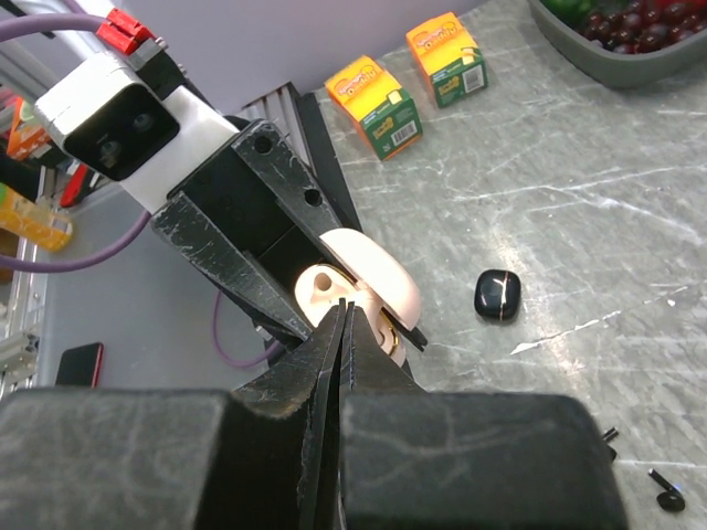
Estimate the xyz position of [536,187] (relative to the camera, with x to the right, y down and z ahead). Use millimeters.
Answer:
(202, -88, 500)

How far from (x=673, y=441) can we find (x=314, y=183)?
37.3 centimetres

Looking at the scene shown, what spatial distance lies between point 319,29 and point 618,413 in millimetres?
642

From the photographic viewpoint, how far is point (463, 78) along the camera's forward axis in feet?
1.86

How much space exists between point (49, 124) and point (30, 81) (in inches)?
22.55

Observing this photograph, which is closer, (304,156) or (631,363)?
(631,363)

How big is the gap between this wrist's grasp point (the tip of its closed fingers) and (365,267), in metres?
0.02

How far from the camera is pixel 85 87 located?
0.17 m

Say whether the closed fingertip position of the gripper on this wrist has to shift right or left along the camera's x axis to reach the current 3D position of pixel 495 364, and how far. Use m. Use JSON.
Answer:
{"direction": "right", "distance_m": 0.139}

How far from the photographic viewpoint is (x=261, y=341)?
0.53 m

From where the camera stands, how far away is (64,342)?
657 millimetres

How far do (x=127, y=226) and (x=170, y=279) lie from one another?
0.544 feet

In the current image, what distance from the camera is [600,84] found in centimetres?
52.8

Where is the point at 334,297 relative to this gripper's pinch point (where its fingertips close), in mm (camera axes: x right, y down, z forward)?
(-6, -4, 30)

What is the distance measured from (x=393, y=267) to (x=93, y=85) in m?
0.14

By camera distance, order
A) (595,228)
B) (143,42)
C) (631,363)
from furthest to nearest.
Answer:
(595,228) → (631,363) → (143,42)

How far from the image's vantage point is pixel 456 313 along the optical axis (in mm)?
469

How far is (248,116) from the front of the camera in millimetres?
733

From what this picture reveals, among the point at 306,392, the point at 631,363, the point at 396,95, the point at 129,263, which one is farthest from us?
the point at 129,263

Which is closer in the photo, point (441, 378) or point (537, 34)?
point (441, 378)

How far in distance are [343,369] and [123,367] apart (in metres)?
0.61

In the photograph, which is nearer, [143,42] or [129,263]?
[143,42]

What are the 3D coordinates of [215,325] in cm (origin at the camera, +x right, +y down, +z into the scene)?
(-19.2, 8.2, 57.0)

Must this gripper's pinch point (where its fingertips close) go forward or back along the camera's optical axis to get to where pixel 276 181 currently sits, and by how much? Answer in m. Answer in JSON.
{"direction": "forward", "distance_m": 0.049}

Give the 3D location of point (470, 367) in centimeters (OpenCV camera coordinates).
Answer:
(11.0, 10.6, 44.1)

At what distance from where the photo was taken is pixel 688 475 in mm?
346

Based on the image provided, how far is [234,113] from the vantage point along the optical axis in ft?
2.47
